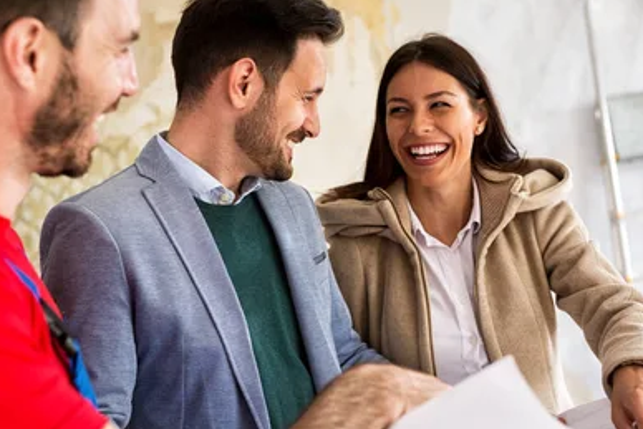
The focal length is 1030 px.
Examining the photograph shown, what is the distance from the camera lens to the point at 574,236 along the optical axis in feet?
6.80

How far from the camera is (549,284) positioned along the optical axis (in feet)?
6.84

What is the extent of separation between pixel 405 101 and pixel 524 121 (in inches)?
96.2

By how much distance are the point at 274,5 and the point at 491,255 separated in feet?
2.28

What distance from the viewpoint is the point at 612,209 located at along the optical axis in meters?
4.19

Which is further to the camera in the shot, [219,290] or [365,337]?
[365,337]

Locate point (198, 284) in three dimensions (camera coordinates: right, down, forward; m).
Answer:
(-0.17, 0.10, 1.43)

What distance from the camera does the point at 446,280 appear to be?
2.07m

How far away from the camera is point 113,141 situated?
4911mm

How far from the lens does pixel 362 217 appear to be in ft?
6.81

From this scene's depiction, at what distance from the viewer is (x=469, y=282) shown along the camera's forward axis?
6.83ft

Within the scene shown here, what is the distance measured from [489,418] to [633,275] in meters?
3.39

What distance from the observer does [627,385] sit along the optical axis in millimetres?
1550

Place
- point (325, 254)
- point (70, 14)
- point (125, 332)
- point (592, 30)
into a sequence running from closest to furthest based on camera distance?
1. point (70, 14)
2. point (125, 332)
3. point (325, 254)
4. point (592, 30)

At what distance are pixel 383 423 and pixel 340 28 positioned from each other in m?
0.90

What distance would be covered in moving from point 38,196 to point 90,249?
3707 millimetres

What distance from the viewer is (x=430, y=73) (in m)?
2.17

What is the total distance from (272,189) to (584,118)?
302 cm

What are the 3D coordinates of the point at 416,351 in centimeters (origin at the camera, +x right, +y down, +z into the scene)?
(18, 26, 199)

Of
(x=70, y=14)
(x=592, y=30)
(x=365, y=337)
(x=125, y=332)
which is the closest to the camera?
(x=70, y=14)

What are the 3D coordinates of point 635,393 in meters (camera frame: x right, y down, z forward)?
(0.45, 0.26, 1.50)

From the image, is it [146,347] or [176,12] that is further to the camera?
[176,12]

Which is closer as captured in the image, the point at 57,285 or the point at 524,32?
the point at 57,285
